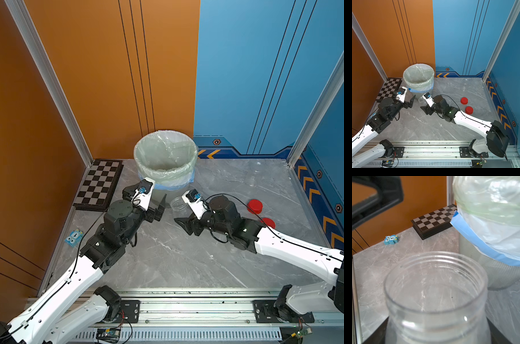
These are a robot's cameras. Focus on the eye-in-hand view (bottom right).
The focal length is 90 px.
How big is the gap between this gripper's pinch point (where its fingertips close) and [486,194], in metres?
0.146

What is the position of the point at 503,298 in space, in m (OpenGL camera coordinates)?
(0.212, -0.114, -0.296)

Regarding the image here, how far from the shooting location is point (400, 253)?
0.463 metres

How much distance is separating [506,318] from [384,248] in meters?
0.560

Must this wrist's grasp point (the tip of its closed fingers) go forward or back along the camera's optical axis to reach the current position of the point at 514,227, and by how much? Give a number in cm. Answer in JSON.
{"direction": "forward", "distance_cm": 3.4}

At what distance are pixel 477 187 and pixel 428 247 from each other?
0.354 metres

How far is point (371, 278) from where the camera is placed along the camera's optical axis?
39.3cm

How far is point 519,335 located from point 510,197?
0.310 metres

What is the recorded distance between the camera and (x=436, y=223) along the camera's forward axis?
52.1 cm

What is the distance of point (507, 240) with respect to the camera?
15.5 cm

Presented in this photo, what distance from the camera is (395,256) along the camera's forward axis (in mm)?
454

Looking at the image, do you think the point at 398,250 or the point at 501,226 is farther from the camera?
the point at 398,250

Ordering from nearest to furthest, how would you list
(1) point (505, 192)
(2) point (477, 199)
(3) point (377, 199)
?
(3) point (377, 199)
(1) point (505, 192)
(2) point (477, 199)

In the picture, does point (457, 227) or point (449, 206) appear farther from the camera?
point (449, 206)

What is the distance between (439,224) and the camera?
510mm

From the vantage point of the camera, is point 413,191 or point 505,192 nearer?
point 505,192

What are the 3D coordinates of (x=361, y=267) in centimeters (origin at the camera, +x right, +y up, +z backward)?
(-33.9, -3.4, -43.2)

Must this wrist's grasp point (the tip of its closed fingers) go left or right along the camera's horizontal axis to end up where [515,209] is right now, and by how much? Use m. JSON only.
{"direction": "right", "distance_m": 0.095}

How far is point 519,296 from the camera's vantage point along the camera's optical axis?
296 millimetres

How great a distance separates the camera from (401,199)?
64 mm

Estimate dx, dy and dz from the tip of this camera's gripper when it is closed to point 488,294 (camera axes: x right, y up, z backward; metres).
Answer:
(0.169, -0.057, -0.211)

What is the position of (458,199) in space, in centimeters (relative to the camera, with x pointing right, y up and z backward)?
(4.2, 10.4, -17.0)

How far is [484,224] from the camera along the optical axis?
15.5 centimetres

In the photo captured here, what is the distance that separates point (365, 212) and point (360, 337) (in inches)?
14.31

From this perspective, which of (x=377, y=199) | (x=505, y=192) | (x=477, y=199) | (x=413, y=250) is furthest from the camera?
(x=413, y=250)

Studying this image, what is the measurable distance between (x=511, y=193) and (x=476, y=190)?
0.134ft

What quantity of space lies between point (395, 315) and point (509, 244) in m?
0.188
